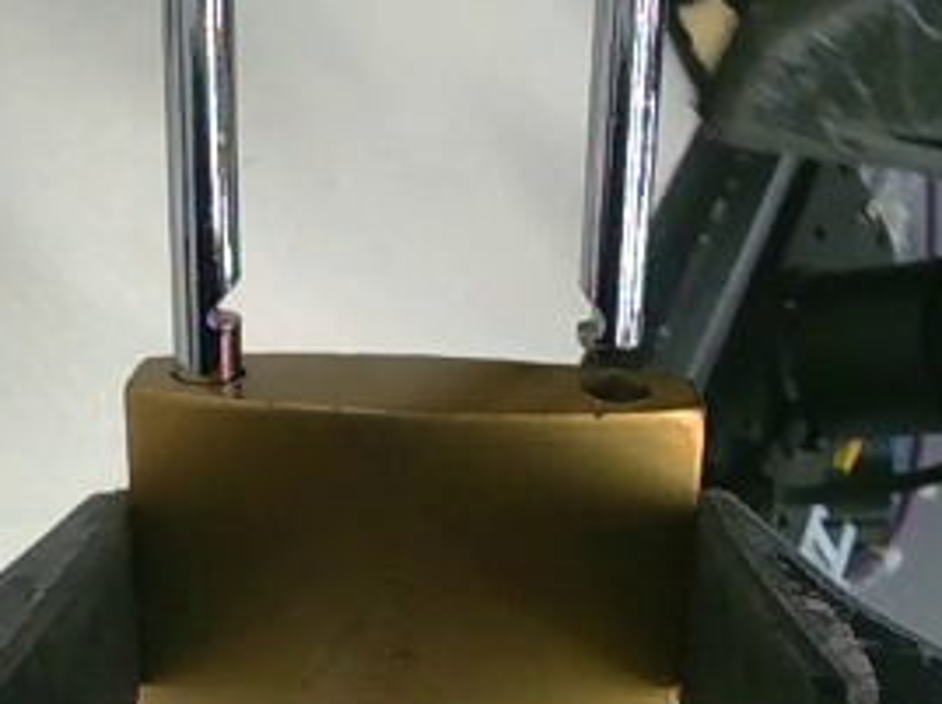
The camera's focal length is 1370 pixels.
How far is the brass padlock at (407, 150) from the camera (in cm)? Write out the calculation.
Real size ≈ 4.4 cm
Edge pixels: (173, 150), (656, 150)
Size in the image = 656 - 173 = 483 px
Distance from the camera = focal length × real size / size in the image = 1370 × 4.4 / 483 = 12.5 cm
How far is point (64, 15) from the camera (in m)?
0.298
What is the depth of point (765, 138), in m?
0.131
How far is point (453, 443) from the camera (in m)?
0.127
